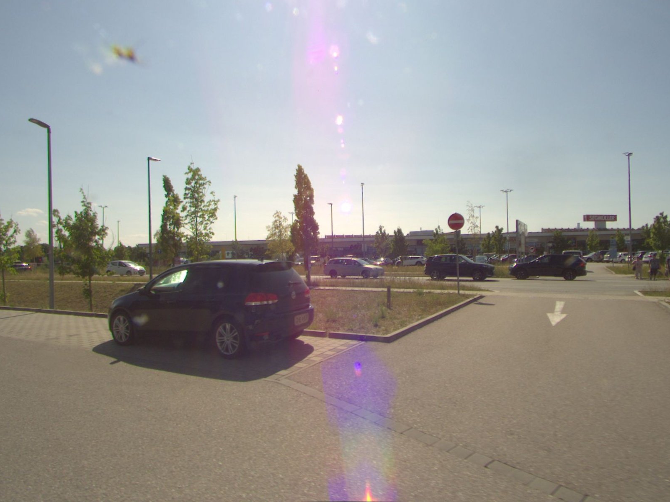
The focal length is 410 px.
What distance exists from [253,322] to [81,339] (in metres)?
4.22

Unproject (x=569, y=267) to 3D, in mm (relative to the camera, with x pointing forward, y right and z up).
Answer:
(25295, 14671, -961)

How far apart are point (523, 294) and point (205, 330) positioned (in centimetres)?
1399

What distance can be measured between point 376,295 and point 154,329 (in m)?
9.48

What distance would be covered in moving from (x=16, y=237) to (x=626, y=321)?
27.8 m

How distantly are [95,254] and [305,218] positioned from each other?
10.5 metres

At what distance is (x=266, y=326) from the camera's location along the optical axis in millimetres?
6195

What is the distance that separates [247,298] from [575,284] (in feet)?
70.3

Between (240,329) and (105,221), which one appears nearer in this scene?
(240,329)

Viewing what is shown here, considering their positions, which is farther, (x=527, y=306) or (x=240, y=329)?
(x=527, y=306)

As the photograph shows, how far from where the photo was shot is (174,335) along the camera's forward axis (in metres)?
6.88

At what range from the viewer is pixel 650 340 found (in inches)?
276

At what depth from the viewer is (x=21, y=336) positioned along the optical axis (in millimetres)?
8791

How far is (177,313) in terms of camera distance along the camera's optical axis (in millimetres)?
6829

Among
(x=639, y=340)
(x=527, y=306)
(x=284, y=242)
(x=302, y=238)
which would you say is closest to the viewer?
(x=639, y=340)

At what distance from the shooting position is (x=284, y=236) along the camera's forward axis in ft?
161

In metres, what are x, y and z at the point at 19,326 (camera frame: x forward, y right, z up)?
(10.12, -7.61, -1.75)

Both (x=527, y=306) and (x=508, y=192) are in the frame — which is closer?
(x=527, y=306)

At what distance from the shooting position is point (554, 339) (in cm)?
717

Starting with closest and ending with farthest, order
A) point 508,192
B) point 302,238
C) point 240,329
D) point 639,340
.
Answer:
point 240,329 < point 639,340 < point 302,238 < point 508,192

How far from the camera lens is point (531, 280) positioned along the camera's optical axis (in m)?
26.0

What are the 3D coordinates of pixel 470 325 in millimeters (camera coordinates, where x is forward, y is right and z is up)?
(8740, 2908, -1547)

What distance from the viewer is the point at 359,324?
9.09 meters
